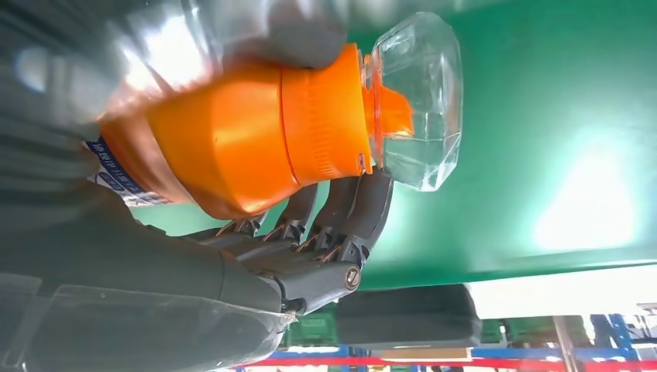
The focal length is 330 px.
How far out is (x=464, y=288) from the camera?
61.2cm

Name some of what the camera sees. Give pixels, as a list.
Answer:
- clear cap (414,100)
- orange bottle (232,147)

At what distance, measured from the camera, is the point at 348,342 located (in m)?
0.659
